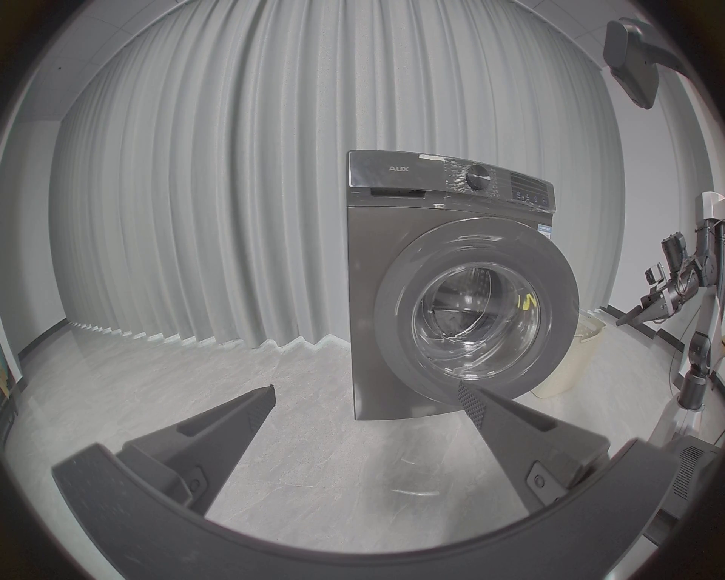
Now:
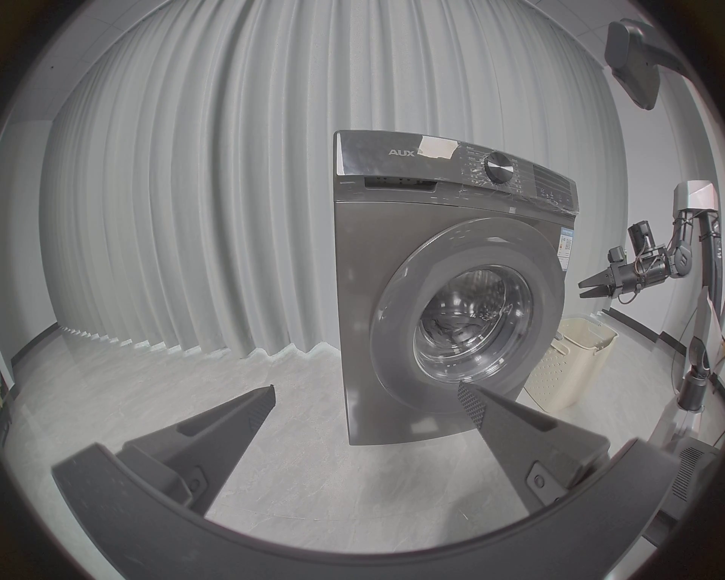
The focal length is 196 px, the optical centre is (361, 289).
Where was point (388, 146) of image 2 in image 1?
[388, 163]
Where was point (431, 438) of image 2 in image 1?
[429, 416]
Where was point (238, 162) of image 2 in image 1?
[254, 167]
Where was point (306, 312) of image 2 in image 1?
[315, 304]
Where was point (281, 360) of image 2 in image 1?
[291, 349]
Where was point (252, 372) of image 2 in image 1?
[264, 360]
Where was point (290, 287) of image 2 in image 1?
[301, 281]
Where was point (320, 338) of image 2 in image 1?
[327, 329]
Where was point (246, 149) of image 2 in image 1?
[262, 155]
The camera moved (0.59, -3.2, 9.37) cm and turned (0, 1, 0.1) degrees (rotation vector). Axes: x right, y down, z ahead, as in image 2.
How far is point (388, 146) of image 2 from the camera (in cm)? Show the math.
In image 1: (388, 163)
Lens distortion: too large to triangulate
Depth ≈ 26.8 cm
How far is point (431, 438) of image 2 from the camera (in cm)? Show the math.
In image 1: (429, 416)
Lens distortion: too large to triangulate
Depth ≈ 55.0 cm
